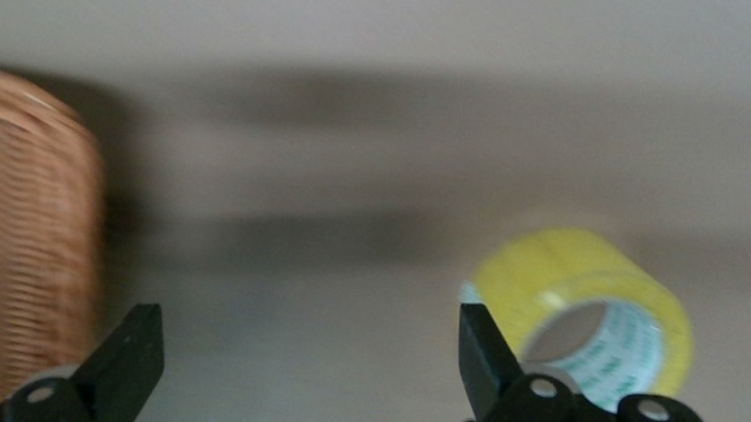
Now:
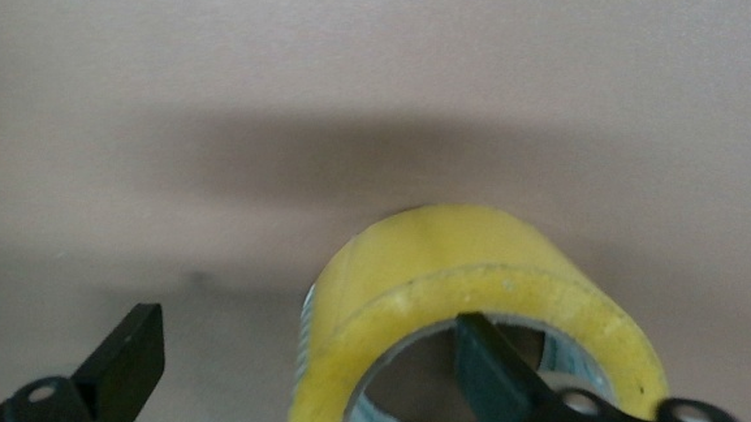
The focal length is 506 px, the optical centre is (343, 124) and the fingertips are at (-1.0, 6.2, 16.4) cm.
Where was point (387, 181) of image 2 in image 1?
[513, 211]
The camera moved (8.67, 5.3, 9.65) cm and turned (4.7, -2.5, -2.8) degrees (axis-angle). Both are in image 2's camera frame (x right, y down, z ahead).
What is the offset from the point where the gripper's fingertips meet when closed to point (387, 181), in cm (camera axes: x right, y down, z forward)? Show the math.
Match in image 1: (513, 211)
Lens distortion: small
Corrected for the turn = (513, 211) rotated by (-4.7, 2.5, 2.8) degrees = (536, 265)
Parallax in x = 536 − 387 = 149 px
Pixels from centre = 536 − 343 = 193 px
Depth = (focal length × move right − pixels from centre × move ahead) ÷ parallax = (506 × 8.67 − 193 × 9.65) ÷ 149 = (4387.02 − 1862.45) ÷ 149 = 2524.57 ÷ 149 = 16.9 cm
Right of the camera = (x − centre x) × depth ÷ focal length = (387 − 343) × 16.9 ÷ 506 = 1.5 cm
Down from the camera = (y − centre y) × depth ÷ focal length = (181 − 124) × 16.9 ÷ 506 = 1.9 cm
Offset = (right, down, depth) − fingertips = (1.5, 1.9, 16.9) − (-1.0, 6.2, 16.4) = (2.5, -4.3, 0.5) cm
Between the fingers? no
